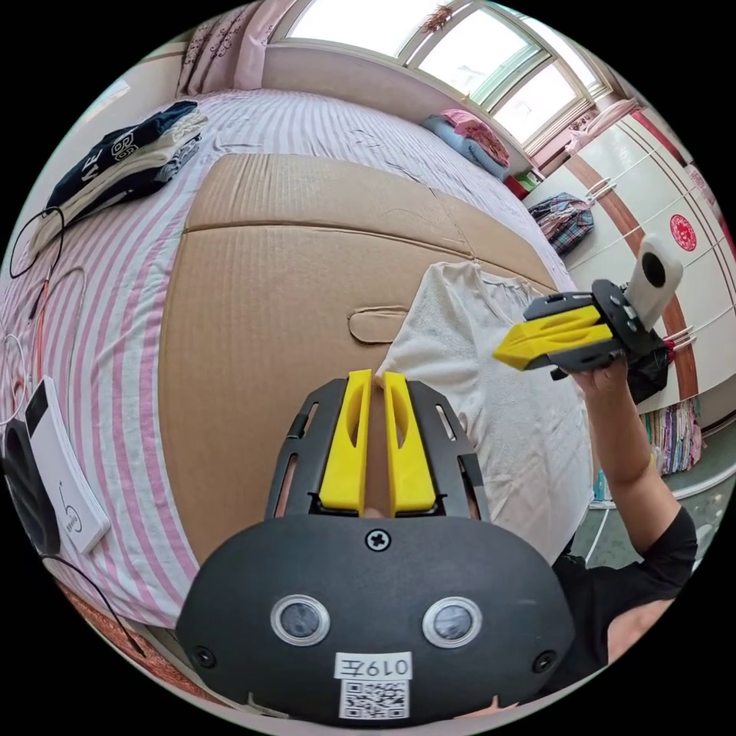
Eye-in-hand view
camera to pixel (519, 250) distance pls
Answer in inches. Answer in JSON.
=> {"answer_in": 23.0}
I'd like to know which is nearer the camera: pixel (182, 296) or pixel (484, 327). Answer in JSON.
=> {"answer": "pixel (182, 296)"}
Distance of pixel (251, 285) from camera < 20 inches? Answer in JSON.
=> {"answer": true}
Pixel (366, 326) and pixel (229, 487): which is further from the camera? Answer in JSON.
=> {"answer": "pixel (366, 326)"}
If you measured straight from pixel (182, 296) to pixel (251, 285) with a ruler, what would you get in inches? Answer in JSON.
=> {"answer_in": 3.0}
